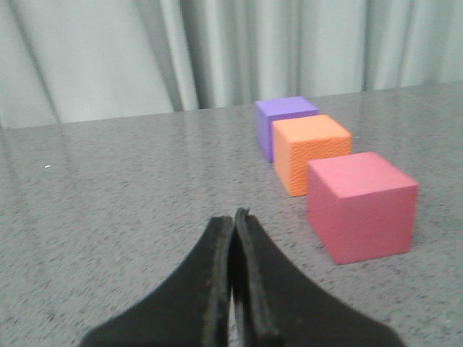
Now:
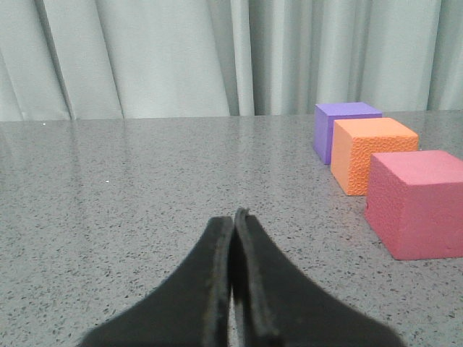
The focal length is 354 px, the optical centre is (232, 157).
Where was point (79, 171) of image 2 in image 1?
[12, 195]
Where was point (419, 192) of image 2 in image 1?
[352, 203]
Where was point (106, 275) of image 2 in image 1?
[49, 321]
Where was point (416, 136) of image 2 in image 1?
[349, 135]
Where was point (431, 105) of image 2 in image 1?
[366, 86]
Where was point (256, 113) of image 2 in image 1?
[200, 106]
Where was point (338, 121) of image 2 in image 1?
[276, 122]
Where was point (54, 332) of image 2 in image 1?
out of view
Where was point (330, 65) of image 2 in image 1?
[269, 54]
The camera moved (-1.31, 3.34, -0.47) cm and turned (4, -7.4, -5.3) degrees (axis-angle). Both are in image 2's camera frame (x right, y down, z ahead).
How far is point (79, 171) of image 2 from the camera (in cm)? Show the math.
Same point in image 1: (12, 195)
Lens distortion: small
Corrected for the turn = (12, 195) rotated by (-4, 7.4, 5.3) degrees = (66, 199)
Shift in y = 199 - 171 = 28 px
Pixels from centre = 199 - 157 = 42 px
Depth = (focal length * move down - pixels from centre * move ahead) / shift = (354 * 3.34 - 42 * (-0.47)) / 28 = (1182.36 - (-19.74)) / 28 = 1202.1 / 28 = 42.9 cm
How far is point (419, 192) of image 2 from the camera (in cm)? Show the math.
Same point in image 1: (352, 203)
Lens distortion: small
Corrected for the turn = (352, 203) rotated by (-4, 7.4, 5.3) degrees = (401, 246)
Shift in y = 246 - 192 = 54 px
Pixels from centre = 246 - 157 = 89 px
Depth = (focal length * move down - pixels from centre * move ahead) / shift = (354 * 3.34 - 89 * (-0.47)) / 54 = (1182.36 - (-41.83)) / 54 = 1224.19 / 54 = 22.7 cm
